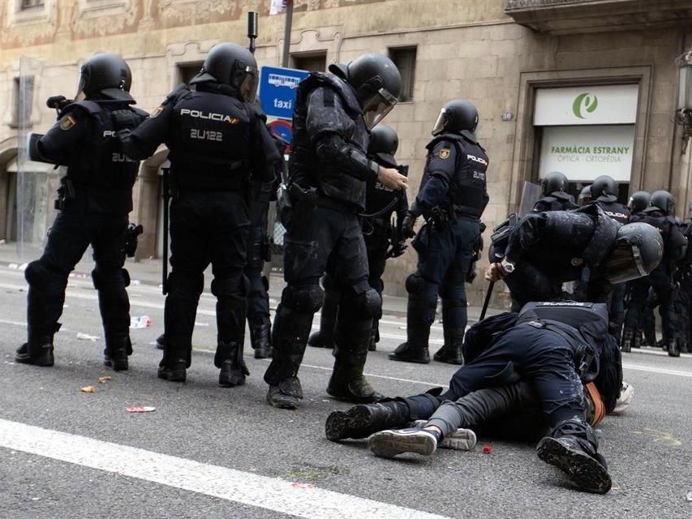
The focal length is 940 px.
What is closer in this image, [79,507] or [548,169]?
[79,507]

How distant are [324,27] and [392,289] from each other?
5.75 metres

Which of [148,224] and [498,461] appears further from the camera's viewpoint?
[148,224]

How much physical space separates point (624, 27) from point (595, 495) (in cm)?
1351

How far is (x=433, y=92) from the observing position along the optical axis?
18.1 m

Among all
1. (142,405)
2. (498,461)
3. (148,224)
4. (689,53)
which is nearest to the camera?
(498,461)

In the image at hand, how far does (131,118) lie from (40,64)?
495 inches

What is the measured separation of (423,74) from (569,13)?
3466mm

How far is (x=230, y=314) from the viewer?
5.67 meters

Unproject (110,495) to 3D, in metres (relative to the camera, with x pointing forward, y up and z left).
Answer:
(3.26, -0.82, 0.81)

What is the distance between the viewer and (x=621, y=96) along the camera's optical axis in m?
16.1

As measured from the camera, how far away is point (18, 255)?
1838cm

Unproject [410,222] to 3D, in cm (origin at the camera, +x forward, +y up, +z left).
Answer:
(784, 31, -54)

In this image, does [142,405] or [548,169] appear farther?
[548,169]

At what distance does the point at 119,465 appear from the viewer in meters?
3.63

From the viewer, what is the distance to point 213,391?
18.2ft

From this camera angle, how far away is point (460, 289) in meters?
8.22

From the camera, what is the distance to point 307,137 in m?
5.05

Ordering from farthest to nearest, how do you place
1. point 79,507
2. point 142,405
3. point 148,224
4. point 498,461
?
point 148,224, point 142,405, point 498,461, point 79,507

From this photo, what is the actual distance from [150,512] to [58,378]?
281 centimetres

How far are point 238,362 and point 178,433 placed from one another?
4.98ft

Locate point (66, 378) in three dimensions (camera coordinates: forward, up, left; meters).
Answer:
(5.69, -0.72, 1.69)

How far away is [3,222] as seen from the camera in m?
28.9
